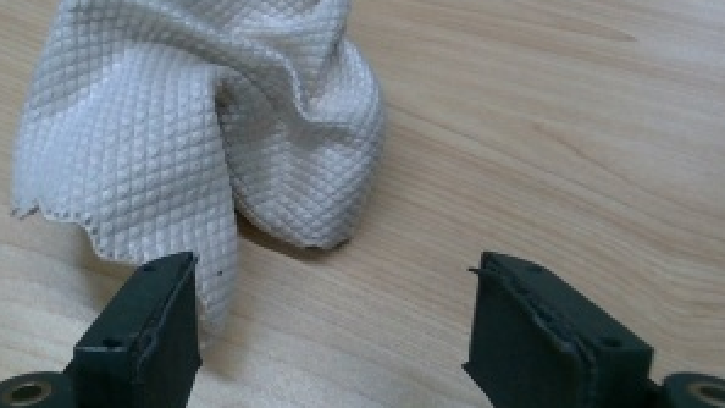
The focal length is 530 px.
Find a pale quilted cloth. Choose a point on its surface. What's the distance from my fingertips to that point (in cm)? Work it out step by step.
Where the fingertips would meet: at (333, 296), depth ≈ 11.2 cm
Pale quilted cloth: at (203, 108), depth ≈ 12.3 cm
Forward = object depth - fingertip depth = 12.3 - 11.2 = 1.1 cm
Right of the fingertips ≈ -2.9 cm
Down from the fingertips ≈ -4.3 cm
Total distance = √(forward² + right² + down²) = √(1.1² + (-2.9)² + (-4.3)²) = 5.3 cm
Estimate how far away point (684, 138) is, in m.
0.17
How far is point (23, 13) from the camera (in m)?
0.21
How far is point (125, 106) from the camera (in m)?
0.12
